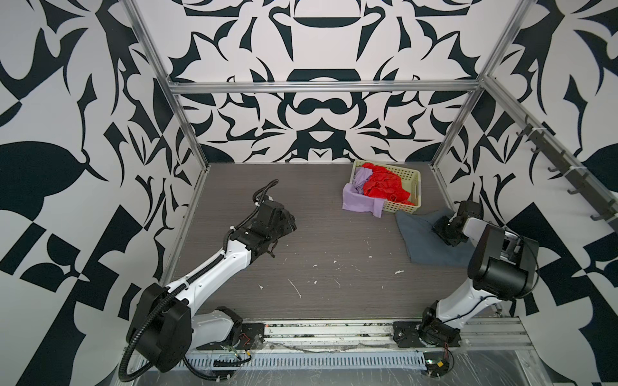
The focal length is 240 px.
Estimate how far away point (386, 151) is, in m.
1.22
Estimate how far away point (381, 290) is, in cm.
84.6
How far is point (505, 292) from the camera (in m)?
0.49
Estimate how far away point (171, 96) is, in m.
0.96
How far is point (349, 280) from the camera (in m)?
0.87
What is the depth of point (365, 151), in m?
1.23
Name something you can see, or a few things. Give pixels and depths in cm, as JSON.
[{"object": "red t shirt", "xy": [384, 183], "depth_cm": 102.4}]
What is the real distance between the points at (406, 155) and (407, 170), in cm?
16.7
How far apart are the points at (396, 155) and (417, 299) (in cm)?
69.3
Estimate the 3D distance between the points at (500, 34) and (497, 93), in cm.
19.9
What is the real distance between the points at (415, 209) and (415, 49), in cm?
60.1
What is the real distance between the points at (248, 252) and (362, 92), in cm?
77.7
